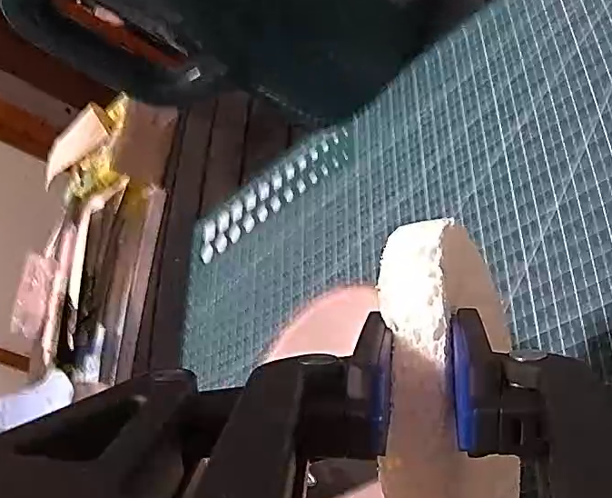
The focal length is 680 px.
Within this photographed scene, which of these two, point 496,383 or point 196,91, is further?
point 196,91

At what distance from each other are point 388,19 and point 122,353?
1.136 feet

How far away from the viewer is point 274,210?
442 millimetres

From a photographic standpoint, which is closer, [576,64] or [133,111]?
[576,64]

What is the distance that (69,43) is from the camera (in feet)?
1.376

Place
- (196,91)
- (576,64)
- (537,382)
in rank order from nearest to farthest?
(537,382)
(576,64)
(196,91)

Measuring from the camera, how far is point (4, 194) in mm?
1840

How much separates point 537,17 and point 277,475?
0.292m

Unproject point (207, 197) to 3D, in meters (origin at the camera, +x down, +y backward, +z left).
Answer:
(-0.040, -0.545, 0.080)

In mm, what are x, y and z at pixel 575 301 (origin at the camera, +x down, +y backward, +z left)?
(21, -237, -99)

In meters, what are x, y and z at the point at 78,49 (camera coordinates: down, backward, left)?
(-0.128, -0.424, 0.157)

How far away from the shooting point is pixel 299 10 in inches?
14.14

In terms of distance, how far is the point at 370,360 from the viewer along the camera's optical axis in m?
0.107

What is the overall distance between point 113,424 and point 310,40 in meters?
0.321

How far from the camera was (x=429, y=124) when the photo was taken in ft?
1.128

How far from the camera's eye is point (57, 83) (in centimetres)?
270.0

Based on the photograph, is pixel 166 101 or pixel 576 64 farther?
pixel 166 101

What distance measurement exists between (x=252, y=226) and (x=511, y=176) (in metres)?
0.217

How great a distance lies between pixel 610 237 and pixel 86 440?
20.8cm

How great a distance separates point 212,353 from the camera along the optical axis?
1.462 ft

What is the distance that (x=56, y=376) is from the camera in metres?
0.461

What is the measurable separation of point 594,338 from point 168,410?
0.186 meters

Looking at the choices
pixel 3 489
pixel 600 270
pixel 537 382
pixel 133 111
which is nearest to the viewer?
pixel 3 489
